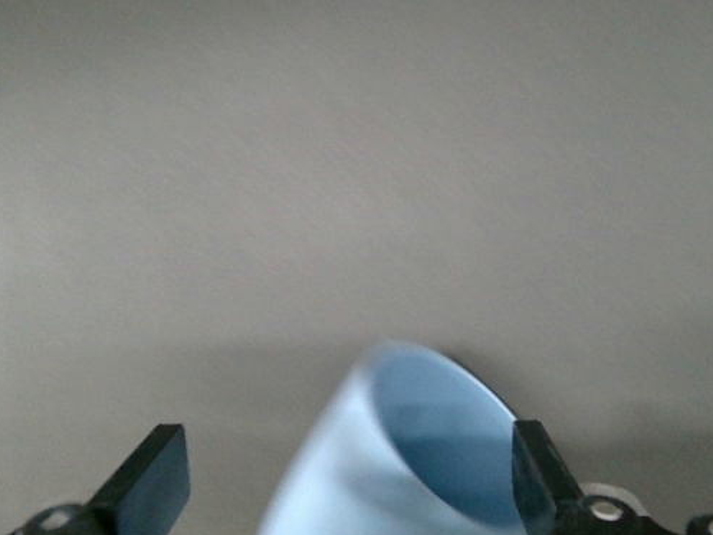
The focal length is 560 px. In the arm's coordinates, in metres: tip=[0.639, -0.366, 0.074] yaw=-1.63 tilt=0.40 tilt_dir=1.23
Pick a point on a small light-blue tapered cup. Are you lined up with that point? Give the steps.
Small light-blue tapered cup: pixel (397, 486)
Spot straight below the gripper: (376, 439)
Gap right in the image ≈ 0.009 m
Gap up in the image ≈ -0.013 m
Image right, in the arm's axes = (cos(yaw), sin(yaw)) = (cos(-1.63), sin(-1.63)) = (-0.059, -0.998)
Image up, in the arm's axes = (-sin(yaw), cos(yaw)) = (0.998, -0.059)
Move = gap right × image right + gap up × image up = 0.009 × (-0.059, -0.998) + (-0.013) × (0.998, -0.059) = (-0.014, -0.008) m
New position = tip + move = (0.639, -0.366) + (-0.014, -0.008) = (0.625, -0.374) m
Length of the move = √((-0.014)² + (-0.008)²) = 0.016 m
Lined up (within 0.02 m)? 0.016 < 0.02, so yes
